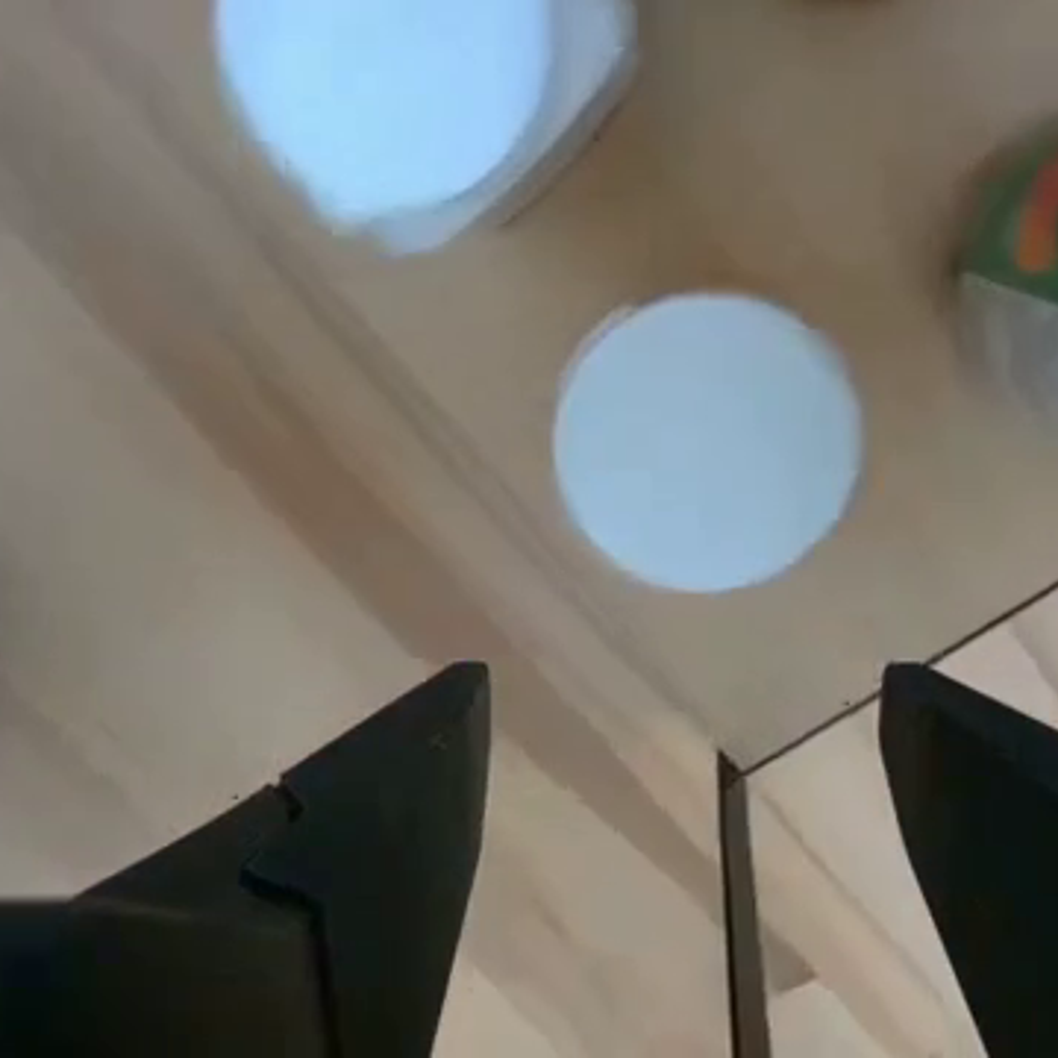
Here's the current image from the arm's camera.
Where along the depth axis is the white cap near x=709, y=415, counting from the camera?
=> approximately 140 millimetres
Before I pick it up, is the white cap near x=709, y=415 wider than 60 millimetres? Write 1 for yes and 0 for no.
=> 0
